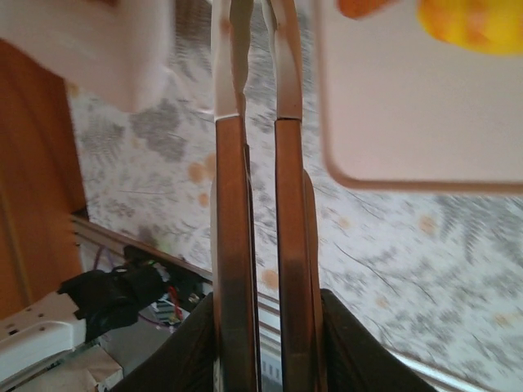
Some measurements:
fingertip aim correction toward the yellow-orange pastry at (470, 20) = right: 0.129 m, then up: 0.083 m
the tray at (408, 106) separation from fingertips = 0.227 m
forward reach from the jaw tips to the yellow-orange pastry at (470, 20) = 0.158 m
